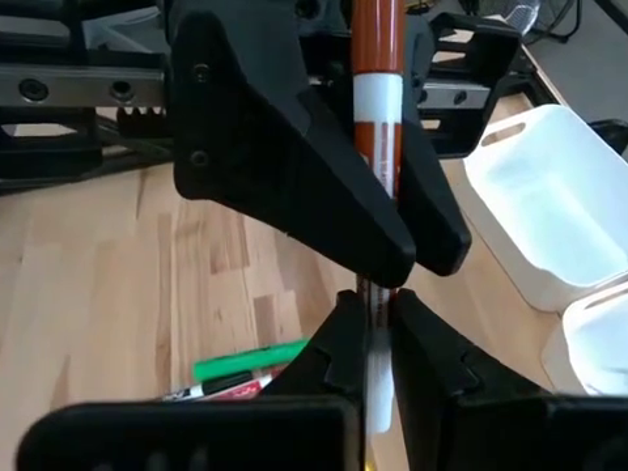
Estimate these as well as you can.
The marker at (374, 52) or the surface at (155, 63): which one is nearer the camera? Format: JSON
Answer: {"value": "marker at (374, 52)"}
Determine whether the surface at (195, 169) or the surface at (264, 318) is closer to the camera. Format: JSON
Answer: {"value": "surface at (195, 169)"}
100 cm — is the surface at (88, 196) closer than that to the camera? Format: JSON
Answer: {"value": true}
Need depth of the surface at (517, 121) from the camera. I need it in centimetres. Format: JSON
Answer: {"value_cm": 46.2}
